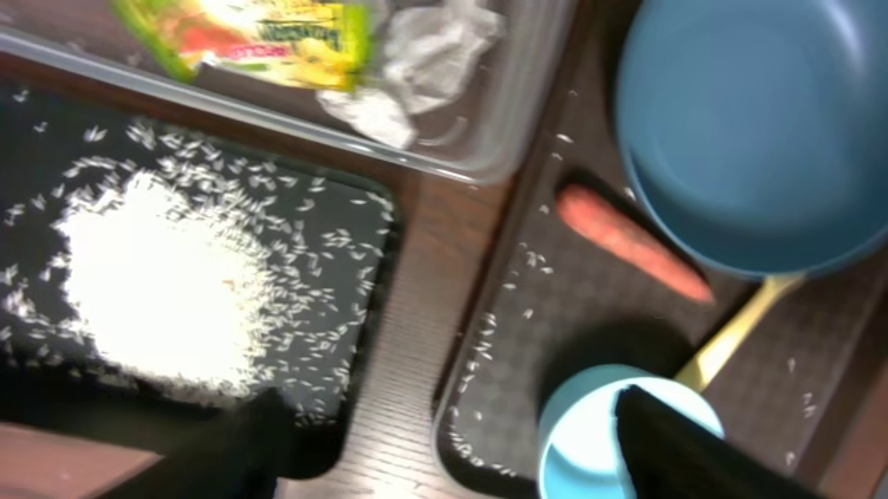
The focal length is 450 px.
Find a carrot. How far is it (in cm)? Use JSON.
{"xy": [587, 212], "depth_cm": 27.1}
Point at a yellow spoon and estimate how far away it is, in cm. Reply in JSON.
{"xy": [698, 373], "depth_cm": 31.4}
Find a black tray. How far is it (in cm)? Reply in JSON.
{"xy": [65, 394], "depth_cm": 28.3}
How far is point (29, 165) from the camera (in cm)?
26.2
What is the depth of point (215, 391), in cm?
29.5
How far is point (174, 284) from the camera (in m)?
0.280
